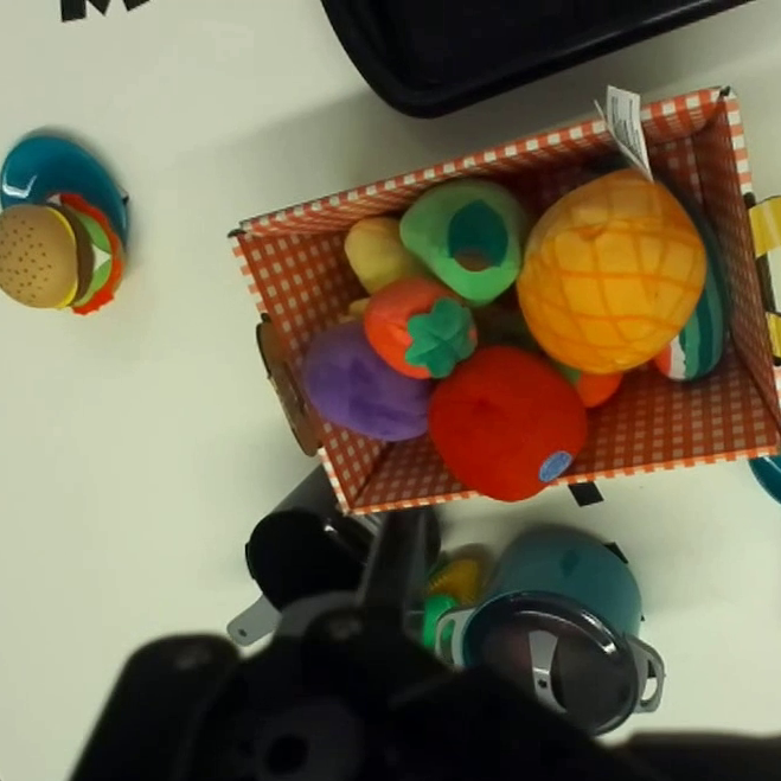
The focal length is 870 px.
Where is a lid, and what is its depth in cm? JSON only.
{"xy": [536, 638], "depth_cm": 53.4}
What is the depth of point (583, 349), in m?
0.415
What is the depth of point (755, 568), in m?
0.585
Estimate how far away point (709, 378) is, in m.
0.502
